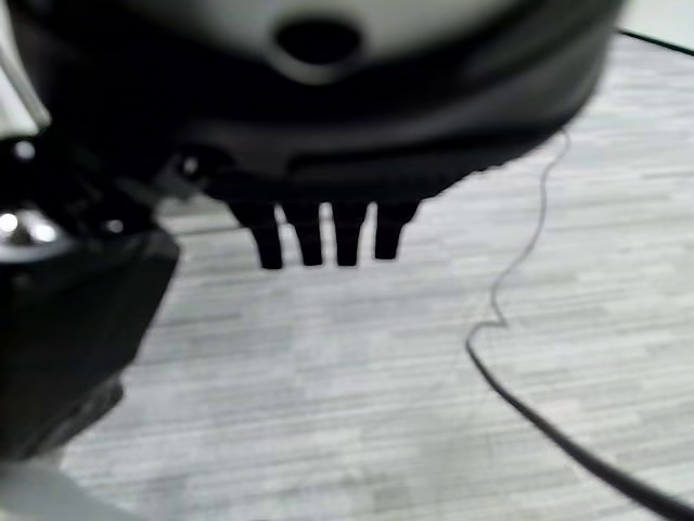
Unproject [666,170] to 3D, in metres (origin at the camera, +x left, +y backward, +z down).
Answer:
(-1.171, -1.168, -0.373)

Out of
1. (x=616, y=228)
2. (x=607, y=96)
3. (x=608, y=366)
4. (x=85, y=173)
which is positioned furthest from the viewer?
(x=607, y=96)

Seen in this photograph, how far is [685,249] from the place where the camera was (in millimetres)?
915

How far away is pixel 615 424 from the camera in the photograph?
606 mm

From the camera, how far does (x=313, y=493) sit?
53.9 cm

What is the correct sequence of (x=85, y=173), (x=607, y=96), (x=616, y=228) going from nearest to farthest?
(x=85, y=173)
(x=616, y=228)
(x=607, y=96)

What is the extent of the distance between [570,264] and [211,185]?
1039mm

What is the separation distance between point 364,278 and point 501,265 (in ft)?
1.239

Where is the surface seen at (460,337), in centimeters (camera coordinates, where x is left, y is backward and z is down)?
(-26.1, -74.2, 14.7)

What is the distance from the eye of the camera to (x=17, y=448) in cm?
8.0

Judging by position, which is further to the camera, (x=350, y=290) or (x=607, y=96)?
(x=607, y=96)

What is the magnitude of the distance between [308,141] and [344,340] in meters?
0.696

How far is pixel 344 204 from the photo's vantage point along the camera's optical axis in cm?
8.6

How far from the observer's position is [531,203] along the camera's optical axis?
41.66 inches

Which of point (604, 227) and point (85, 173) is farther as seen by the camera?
point (604, 227)

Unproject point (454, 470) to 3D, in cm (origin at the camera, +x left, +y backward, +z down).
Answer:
(-18.7, -55.8, 34.0)

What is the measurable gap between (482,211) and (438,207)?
0.446ft

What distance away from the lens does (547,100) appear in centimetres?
5.3

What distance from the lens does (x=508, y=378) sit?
67.5 centimetres

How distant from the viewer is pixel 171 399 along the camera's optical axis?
63.8 cm

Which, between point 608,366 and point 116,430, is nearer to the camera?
point 116,430

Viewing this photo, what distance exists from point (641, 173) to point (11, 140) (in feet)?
5.272

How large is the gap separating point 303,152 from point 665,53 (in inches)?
121.68
